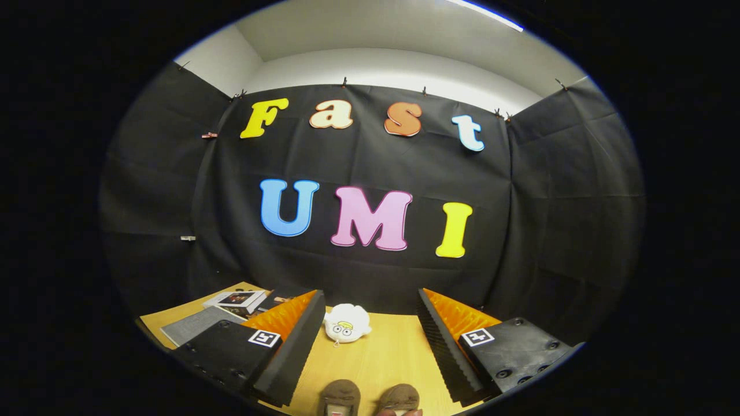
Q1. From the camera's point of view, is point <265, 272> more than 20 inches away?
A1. Yes.

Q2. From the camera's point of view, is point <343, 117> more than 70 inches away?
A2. No.

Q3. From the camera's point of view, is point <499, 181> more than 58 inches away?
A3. No.

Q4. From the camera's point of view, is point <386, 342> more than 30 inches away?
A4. No.

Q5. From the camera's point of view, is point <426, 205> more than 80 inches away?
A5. No.

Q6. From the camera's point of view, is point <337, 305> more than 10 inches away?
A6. Yes.

